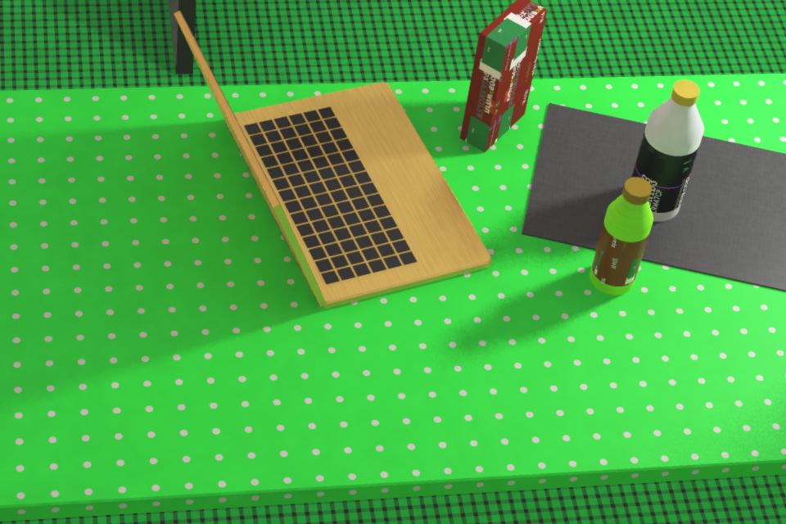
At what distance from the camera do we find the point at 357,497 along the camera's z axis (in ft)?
6.71

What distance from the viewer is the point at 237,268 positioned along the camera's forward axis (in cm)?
220.9

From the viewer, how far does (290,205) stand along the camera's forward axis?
7.432 feet

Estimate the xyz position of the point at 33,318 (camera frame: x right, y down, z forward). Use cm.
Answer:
(-38.8, 6.2, 212.9)

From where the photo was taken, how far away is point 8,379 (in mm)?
2071

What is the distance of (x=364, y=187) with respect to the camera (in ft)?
7.54

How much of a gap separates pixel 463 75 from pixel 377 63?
0.16 m

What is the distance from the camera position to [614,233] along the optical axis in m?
2.18

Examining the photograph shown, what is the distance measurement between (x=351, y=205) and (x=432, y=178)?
10.9 centimetres

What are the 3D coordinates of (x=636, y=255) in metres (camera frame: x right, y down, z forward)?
(0.272, -0.008, 2.198)

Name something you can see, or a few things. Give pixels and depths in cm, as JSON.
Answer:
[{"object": "bottle", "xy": [670, 149], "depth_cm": 223.8}, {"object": "laptop", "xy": [352, 191], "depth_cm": 229.1}]

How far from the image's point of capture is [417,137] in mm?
2363

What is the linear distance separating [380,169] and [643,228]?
1.101ft

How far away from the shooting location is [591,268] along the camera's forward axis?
2.25 meters

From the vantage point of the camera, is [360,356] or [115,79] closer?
[360,356]

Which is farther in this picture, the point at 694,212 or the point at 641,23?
the point at 641,23

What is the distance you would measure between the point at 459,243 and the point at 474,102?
0.19 m

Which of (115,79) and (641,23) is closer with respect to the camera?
(115,79)
